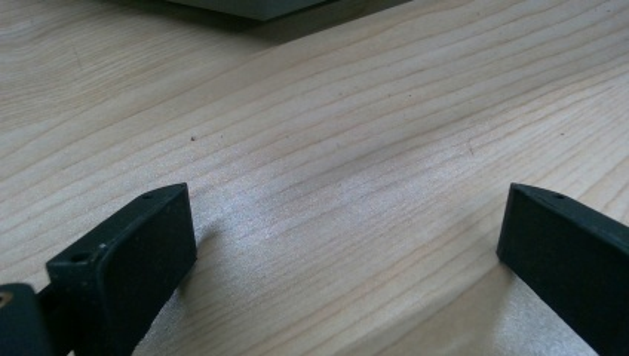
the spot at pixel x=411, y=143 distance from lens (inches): 5.0
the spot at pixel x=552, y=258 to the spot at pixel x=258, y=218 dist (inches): 3.3
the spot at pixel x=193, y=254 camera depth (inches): 3.5
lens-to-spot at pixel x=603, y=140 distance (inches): 5.0
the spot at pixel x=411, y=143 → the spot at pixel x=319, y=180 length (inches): 1.6
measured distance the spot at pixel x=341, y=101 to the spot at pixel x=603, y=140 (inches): 4.2
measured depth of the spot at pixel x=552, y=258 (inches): 2.8
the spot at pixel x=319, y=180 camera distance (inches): 4.7
